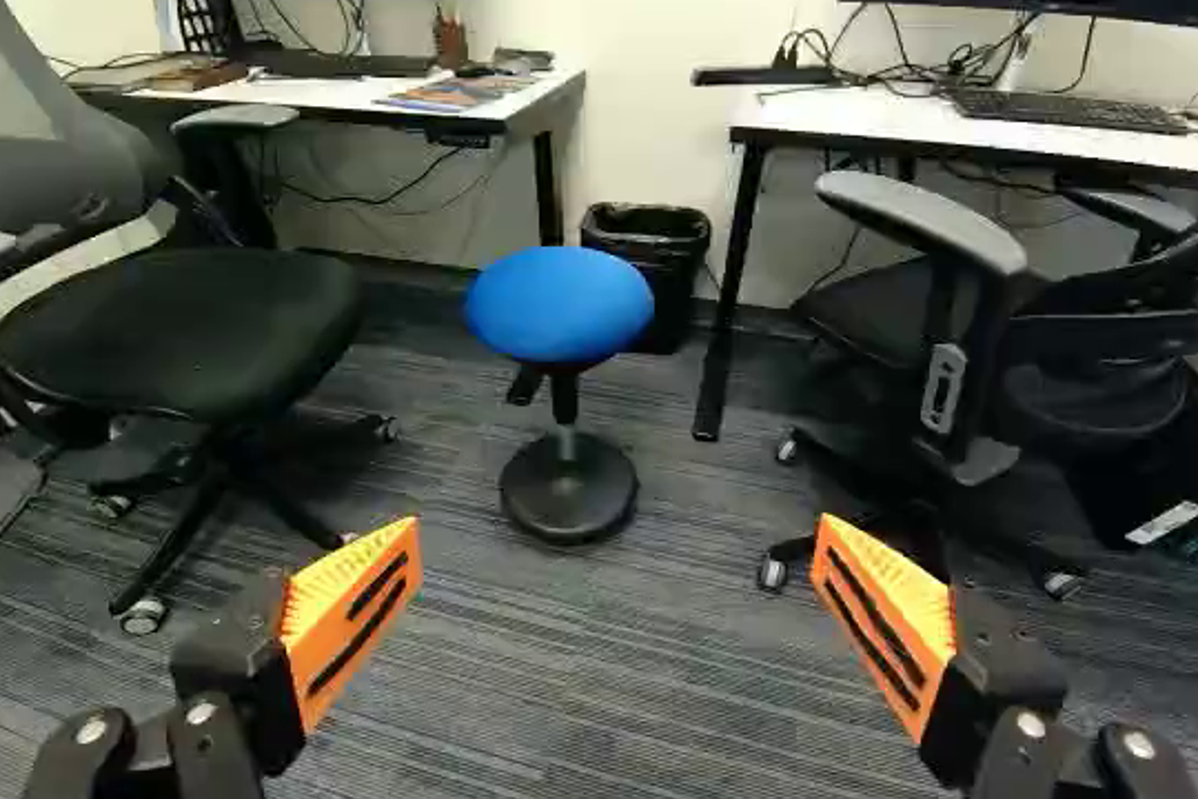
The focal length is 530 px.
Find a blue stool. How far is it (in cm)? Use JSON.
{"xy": [555, 309], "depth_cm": 82.3}
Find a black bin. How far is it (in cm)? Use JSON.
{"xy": [664, 243], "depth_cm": 148.1}
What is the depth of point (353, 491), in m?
1.29
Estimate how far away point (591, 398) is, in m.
1.57
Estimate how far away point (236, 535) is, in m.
1.18
